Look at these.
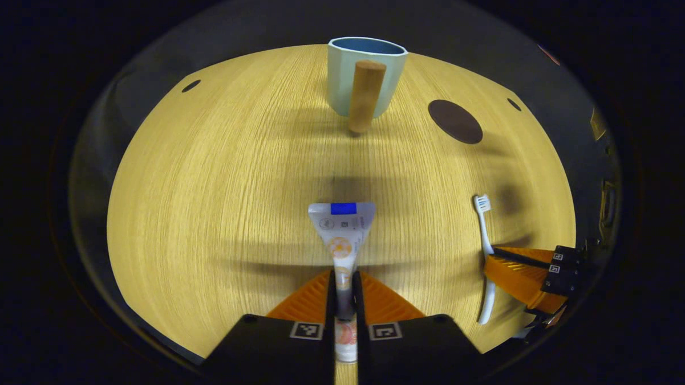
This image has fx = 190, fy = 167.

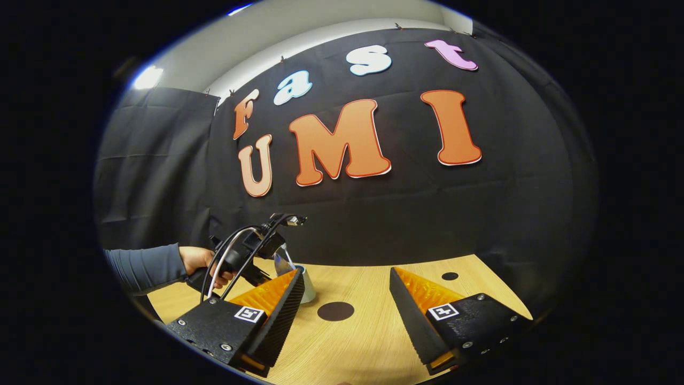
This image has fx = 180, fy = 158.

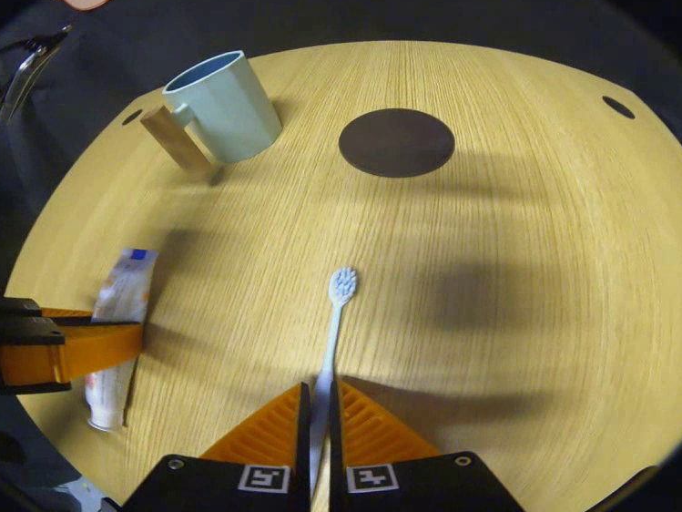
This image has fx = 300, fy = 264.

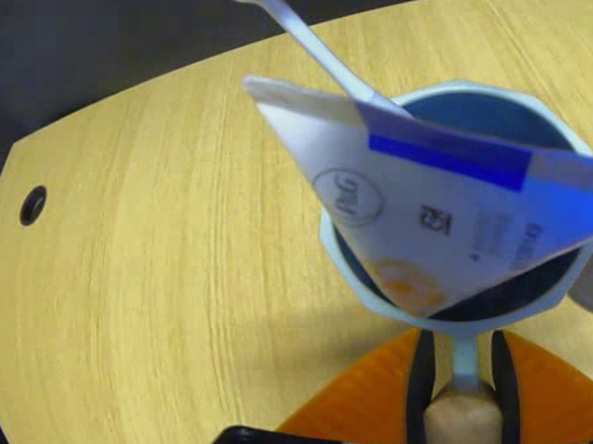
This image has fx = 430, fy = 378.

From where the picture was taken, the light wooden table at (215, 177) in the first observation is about 18 centimetres away.
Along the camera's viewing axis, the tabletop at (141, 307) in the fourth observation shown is 37 centimetres out.
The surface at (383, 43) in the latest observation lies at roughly 37 centimetres from the camera.
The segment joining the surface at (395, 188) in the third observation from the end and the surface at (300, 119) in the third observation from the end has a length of 48 centimetres.
